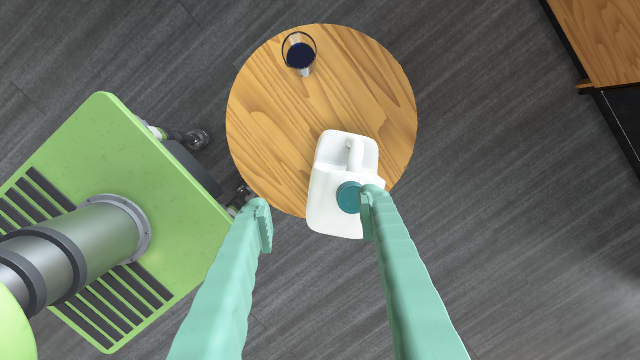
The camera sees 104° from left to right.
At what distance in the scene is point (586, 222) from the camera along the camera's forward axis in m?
1.228

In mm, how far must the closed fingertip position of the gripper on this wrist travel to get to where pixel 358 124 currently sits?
442

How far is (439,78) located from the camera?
3.544ft

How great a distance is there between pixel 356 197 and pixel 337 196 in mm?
28

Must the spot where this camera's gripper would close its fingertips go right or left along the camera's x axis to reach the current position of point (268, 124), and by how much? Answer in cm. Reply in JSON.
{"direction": "left", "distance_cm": 12.4}

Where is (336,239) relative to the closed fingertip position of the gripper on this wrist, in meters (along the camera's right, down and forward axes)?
(0.085, 0.261, 1.002)

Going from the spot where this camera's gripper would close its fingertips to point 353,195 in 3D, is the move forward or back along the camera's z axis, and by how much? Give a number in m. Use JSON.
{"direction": "forward", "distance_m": 0.138}

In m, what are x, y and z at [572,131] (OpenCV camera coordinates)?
(1.139, -0.219, 1.134)

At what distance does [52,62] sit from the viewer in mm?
1051

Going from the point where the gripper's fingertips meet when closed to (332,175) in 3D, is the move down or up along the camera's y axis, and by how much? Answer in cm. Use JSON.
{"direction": "up", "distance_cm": 3.8}

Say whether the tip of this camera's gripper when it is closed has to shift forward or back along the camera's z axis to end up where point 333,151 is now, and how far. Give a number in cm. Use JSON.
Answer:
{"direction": "forward", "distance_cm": 26.6}

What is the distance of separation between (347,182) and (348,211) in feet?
0.142

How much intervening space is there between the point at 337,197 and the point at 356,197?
2.8 cm

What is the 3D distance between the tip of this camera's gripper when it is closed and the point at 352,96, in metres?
0.456

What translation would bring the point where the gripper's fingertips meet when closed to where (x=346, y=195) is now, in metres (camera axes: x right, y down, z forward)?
(0.043, -0.008, 0.137)

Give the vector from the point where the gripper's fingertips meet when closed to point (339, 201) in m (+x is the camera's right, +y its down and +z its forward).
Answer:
(0.033, 0.001, 0.139)

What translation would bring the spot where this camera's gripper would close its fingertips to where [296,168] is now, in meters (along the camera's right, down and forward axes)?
(-0.056, -0.060, 0.418)

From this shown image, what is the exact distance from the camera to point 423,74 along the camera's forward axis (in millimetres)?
1076

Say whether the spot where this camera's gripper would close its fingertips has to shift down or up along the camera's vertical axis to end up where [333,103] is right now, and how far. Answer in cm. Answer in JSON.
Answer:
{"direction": "up", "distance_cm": 21.8}

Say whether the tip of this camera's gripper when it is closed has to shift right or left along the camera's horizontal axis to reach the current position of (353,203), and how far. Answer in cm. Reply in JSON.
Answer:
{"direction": "right", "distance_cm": 5.4}
